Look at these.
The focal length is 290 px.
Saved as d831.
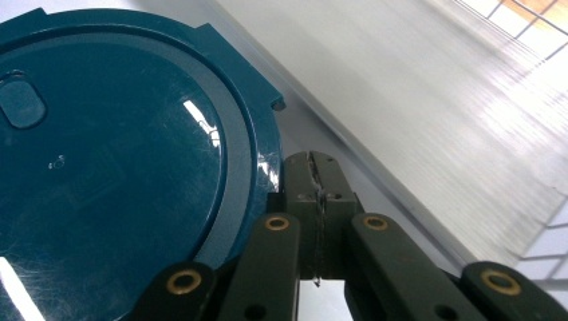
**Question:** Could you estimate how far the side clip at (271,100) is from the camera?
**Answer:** 10.6 centimeters

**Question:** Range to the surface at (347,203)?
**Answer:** 7.8 centimeters

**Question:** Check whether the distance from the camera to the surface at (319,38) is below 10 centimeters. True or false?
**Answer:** false

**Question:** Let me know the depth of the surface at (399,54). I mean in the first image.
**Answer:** 19.8 centimeters

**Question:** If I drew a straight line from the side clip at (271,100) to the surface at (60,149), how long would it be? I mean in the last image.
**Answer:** 7.1 centimeters

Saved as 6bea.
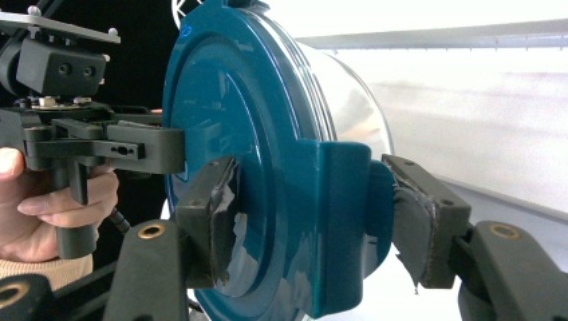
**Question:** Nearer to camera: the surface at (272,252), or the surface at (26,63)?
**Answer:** the surface at (272,252)

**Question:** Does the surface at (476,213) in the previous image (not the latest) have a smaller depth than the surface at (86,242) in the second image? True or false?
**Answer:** true

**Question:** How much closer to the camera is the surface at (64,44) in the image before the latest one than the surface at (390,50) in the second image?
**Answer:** 29.9 centimeters

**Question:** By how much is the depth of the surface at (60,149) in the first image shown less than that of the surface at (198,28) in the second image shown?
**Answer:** 2.5 centimeters

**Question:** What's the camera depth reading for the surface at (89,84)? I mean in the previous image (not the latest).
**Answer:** 10.0 centimeters

